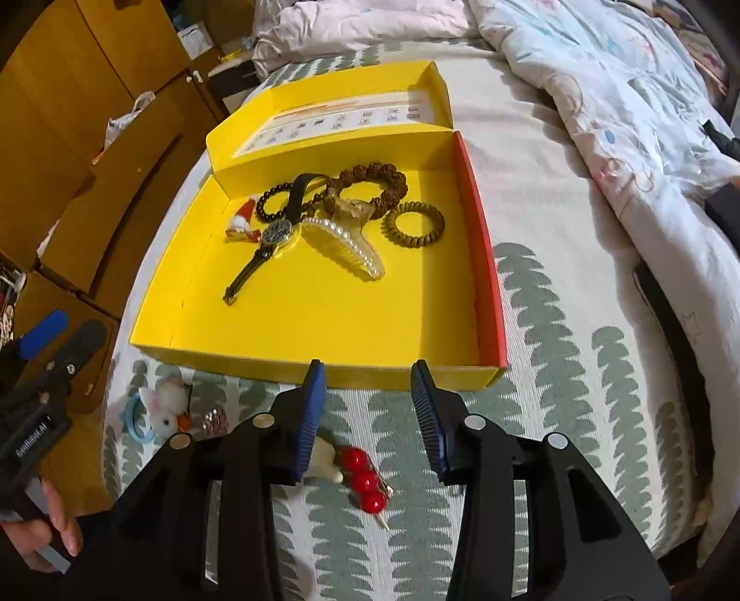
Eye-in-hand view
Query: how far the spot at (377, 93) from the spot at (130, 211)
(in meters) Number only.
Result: 0.941
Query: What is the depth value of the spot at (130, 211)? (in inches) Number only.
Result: 29.3
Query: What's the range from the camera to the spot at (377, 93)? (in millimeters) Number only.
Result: 405
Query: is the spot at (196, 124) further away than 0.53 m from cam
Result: Yes
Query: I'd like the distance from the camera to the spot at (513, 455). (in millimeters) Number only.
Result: 63
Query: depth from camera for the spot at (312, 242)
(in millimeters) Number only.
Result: 285
